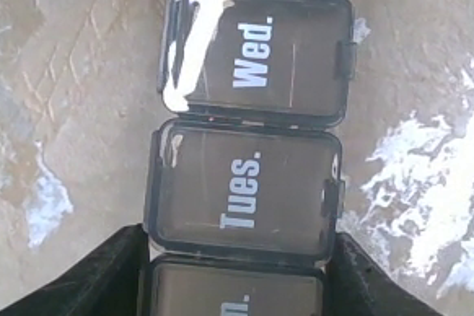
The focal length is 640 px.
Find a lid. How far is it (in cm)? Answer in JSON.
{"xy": [263, 56], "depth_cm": 13.0}
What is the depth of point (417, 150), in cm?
20.2
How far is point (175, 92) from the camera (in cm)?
13.1
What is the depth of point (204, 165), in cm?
13.0
